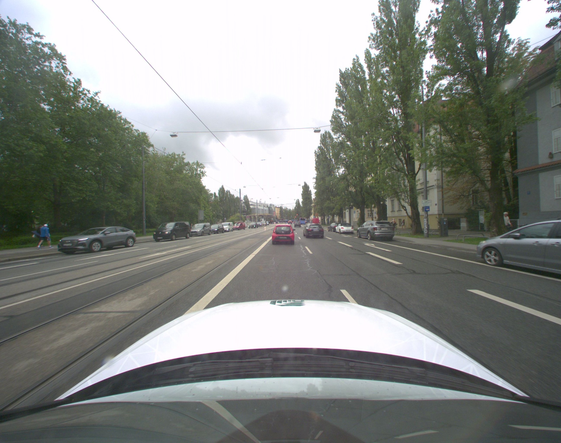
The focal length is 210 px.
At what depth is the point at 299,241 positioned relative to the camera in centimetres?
1737

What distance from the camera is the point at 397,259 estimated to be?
8732 millimetres

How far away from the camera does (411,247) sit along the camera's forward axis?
1241 centimetres

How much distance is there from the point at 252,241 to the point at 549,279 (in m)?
14.9

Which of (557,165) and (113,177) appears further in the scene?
(113,177)

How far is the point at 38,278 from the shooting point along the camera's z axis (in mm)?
6259

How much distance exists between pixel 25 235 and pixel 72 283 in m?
24.7

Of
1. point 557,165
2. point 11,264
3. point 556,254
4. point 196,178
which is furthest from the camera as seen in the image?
point 196,178

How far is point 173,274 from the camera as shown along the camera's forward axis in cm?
632

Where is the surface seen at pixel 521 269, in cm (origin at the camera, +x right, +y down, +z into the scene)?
(746, 153, 662)

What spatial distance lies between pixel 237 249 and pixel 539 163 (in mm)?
23923

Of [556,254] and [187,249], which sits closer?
[556,254]

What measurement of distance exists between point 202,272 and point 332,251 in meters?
6.62

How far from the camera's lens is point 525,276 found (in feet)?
19.0

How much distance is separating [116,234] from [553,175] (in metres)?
32.1

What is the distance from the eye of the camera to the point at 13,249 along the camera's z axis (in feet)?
48.0

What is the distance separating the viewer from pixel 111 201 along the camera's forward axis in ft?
78.6

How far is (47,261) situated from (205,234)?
762 inches

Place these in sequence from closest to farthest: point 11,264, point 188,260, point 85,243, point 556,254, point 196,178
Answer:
point 556,254, point 188,260, point 11,264, point 85,243, point 196,178

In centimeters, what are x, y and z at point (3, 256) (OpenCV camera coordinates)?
(-1588, 202, 1185)

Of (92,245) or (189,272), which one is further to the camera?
(92,245)

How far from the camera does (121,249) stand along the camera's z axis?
47.1ft

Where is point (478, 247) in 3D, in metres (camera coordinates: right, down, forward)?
(7.14, 1.01, 7.70)
